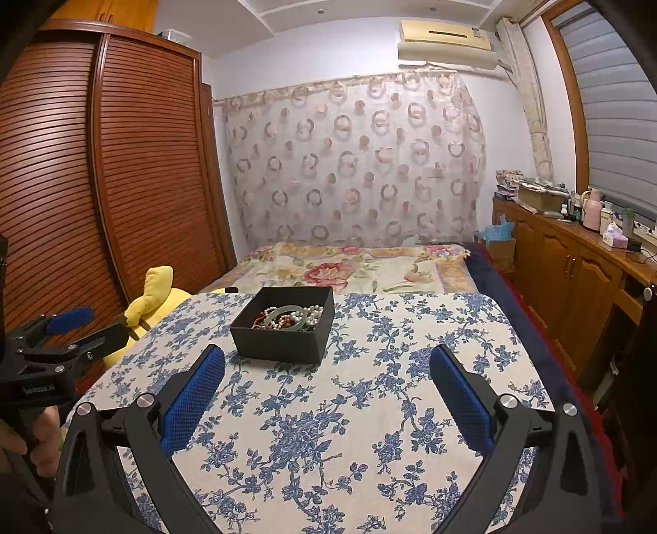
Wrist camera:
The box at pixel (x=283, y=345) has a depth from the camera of 32.8 centimetres.
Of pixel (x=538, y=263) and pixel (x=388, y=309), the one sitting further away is pixel (x=538, y=263).
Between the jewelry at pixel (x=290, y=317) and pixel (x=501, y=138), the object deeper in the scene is pixel (x=501, y=138).
